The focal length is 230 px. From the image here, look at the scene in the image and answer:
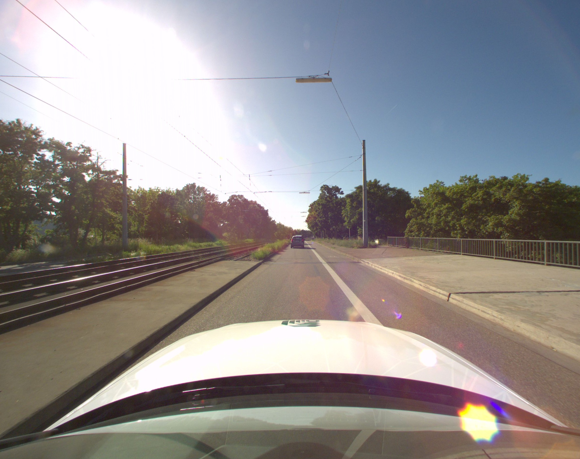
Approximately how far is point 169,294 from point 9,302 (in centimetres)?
299

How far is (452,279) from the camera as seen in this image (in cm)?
666

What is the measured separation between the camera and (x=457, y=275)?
7.31 m

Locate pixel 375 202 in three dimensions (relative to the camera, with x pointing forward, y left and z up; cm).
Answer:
(3356, -1257, 389)

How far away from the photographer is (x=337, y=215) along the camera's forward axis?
39.4 meters

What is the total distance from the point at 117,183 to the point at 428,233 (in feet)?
87.0

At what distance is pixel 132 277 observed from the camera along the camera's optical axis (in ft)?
25.3

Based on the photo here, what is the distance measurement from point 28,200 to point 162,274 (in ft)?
49.6

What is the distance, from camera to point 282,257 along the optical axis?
626 inches

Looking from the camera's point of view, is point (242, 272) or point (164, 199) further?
point (164, 199)

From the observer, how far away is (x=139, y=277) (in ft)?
25.3

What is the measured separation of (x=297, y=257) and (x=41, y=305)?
12348 millimetres

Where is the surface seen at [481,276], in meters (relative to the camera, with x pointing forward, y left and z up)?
(6.93, -5.90, -1.43)

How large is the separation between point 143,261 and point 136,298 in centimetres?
713

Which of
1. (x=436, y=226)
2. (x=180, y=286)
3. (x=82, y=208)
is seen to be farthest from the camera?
(x=82, y=208)

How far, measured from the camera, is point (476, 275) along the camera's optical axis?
7.09m

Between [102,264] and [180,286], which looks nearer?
[180,286]

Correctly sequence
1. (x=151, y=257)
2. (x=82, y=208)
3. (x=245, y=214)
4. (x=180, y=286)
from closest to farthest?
(x=180, y=286) < (x=151, y=257) < (x=82, y=208) < (x=245, y=214)

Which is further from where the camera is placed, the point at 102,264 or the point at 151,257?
the point at 151,257

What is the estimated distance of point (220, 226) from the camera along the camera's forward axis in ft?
214

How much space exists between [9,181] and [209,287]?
22.2 m

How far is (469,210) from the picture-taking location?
15.5 metres

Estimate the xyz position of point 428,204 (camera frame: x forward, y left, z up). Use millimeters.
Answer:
(23714, -14420, 2579)
